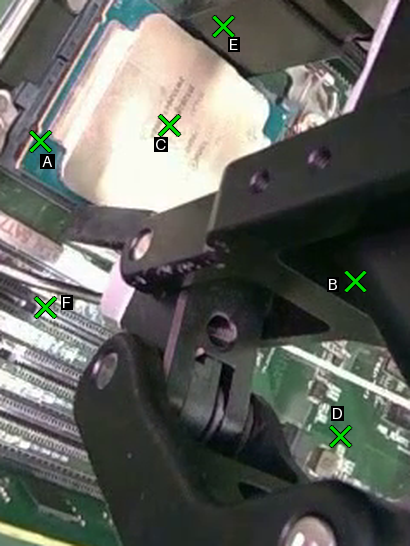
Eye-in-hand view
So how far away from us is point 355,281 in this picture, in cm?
7.8 centimetres
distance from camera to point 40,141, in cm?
13.2 centimetres
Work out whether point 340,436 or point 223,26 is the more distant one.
Point 340,436
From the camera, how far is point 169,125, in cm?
14.2 centimetres
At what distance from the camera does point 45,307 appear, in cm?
14.5 centimetres
